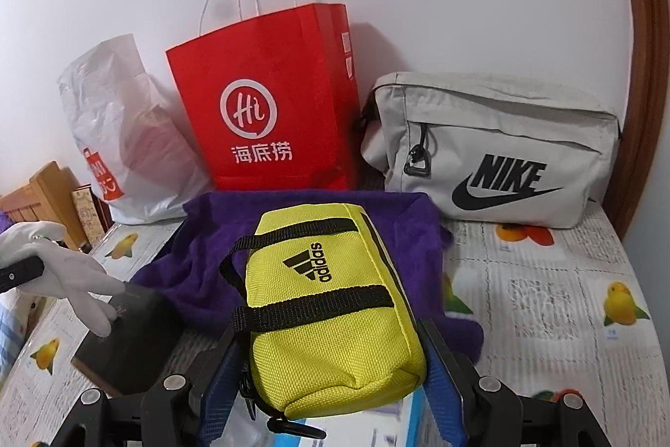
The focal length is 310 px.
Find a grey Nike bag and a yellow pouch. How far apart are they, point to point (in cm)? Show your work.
Grey Nike bag: at (503, 150), depth ≈ 29.1 cm
Yellow pouch: at (327, 320), depth ≈ 9.9 cm
Difference across the image ≈ 23.2 cm
Depth difference = 29.1 − 9.9 = 19.2 cm
Distance = √(difference across the image² + depth difference²) = √(23.2² + 19.2²) = 30.1 cm
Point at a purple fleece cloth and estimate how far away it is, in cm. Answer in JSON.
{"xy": [184, 275], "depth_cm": 35.2}
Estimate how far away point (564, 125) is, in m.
0.264
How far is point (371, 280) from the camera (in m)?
0.112
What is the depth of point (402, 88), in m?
0.312
